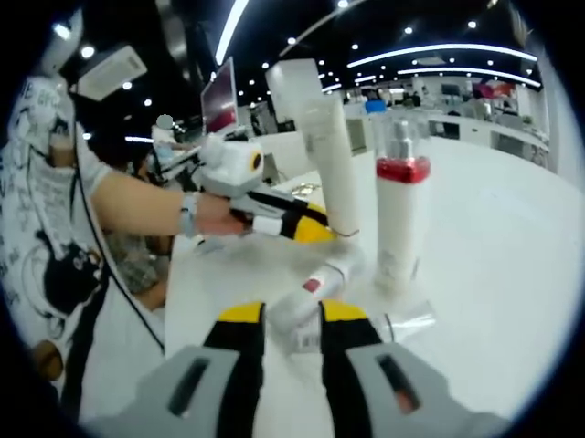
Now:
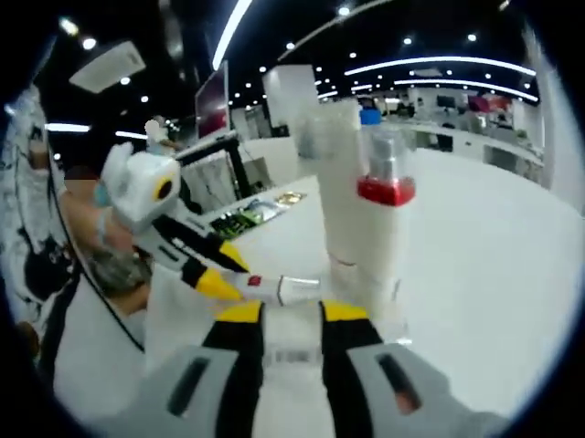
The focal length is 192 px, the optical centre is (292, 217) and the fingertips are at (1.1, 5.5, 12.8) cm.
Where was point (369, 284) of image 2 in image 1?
[391, 263]
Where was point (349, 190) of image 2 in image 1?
[368, 173]
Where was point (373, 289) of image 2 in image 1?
[394, 268]
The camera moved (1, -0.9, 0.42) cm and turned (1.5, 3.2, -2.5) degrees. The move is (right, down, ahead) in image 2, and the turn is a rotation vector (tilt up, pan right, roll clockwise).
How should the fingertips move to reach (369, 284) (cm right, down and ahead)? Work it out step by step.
In image 1: (391, 263)
Lens distortion: significant, but it mostly cancels in the depth
Corrected for the turn = (391, 263) rotated by (-1.5, -3.2, 2.5) degrees = (376, 271)
Disparity in y = 271 - 284 = -13 px
Pixels from centre = 271 - 217 = 54 px
Depth = (focal length · move down - pixels from centre · move ahead) / disparity = (192 · (-0.9) - 54 · 0.42) / (-13) = (-172.8 - 22.68) / (-13) = -195.48 / (-13) = 15.0 cm
Right of the camera ≈ 6.7 cm
Down from the camera ≈ 5.8 cm
From the fingertips = (right, down, depth) - fingertips = (6.7, 5.8, 15.0) - (1.1, 5.5, 12.8) = (5.6, 0.3, 2.2) cm
Between the fingers? no
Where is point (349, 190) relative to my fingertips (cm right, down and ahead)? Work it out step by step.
In image 1: (368, 173)
Lens distortion: small
Corrected for the turn = (368, 173) rotated by (-1.5, -3.2, 2.5) degrees = (357, 182)
Disparity in x = 357 - 349 = 8 px, too small to triangulate
Depth ≈ 15.1 cm
Right of the camera ≈ 4.7 cm
Down from the camera ≈ -2.3 cm
From the fingertips = (right, down, depth) - fingertips = (4.7, -2.3, 15.1) - (1.1, 5.5, 12.8) = (3.6, -7.8, 2.3) cm
Between the fingers? no
